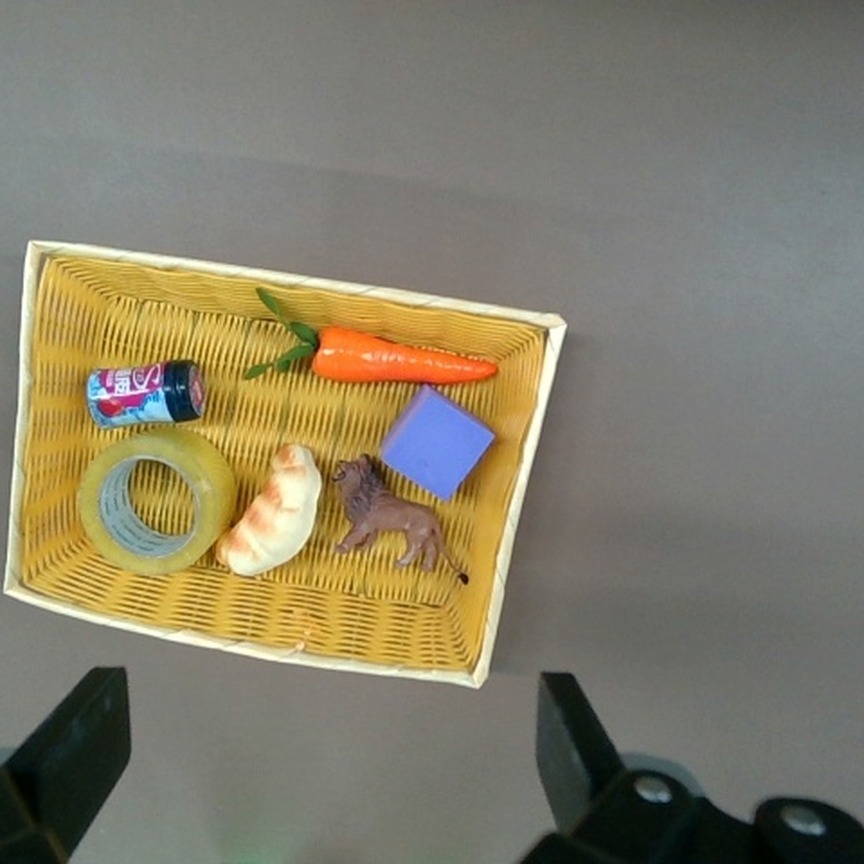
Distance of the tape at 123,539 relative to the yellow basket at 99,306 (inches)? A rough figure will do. From the yellow basket at 99,306 to the tape at 123,539 it is 7 in.
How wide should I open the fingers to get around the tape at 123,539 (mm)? The real width of the tape at 123,539 is roughly 121 mm.
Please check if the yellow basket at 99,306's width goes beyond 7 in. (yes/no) Yes
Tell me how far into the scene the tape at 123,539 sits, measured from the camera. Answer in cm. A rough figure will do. In this image, the depth of the tape at 123,539 is roughly 55 cm.
